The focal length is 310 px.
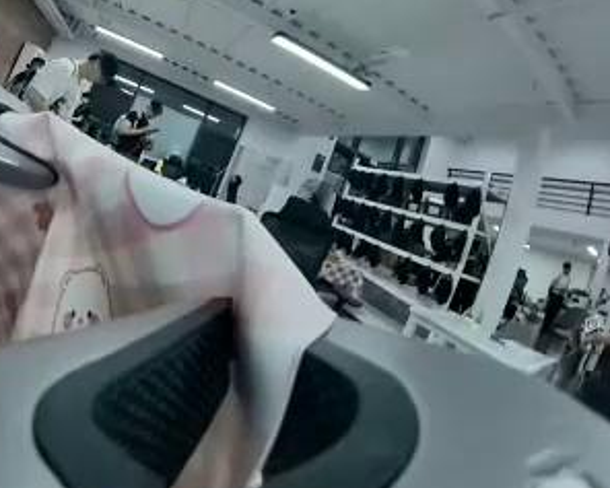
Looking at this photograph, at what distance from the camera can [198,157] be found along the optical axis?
178.53 inches

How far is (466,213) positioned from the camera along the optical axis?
2.83 meters

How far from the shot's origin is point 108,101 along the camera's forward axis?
12.479 ft

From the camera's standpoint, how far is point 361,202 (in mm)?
4009

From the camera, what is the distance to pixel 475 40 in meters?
2.13

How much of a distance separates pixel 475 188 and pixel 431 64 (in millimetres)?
1274

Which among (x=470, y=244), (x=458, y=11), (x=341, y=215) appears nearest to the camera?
(x=458, y=11)

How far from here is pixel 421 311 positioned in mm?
2066

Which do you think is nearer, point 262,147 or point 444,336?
point 444,336

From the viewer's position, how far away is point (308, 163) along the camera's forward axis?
5295 millimetres

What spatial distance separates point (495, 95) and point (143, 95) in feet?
15.51

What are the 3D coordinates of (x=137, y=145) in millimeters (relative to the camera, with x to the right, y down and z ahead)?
(-2016, -1125, 3251)

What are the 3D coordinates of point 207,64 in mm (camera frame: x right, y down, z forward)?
(-1395, -2615, 3896)

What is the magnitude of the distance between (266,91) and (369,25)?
229.5 centimetres

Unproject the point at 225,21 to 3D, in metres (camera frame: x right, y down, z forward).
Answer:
(-0.867, -2.610, 2.964)

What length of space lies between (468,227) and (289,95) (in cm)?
319.8

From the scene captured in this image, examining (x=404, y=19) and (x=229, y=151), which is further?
(x=229, y=151)

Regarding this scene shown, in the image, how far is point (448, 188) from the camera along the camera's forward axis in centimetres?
300.0

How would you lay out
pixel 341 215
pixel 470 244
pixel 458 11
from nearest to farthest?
pixel 458 11, pixel 470 244, pixel 341 215

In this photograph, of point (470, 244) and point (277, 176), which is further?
point (277, 176)

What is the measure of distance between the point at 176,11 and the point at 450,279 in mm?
4316

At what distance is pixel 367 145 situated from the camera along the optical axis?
5.27 meters

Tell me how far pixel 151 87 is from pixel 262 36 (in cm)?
207.1
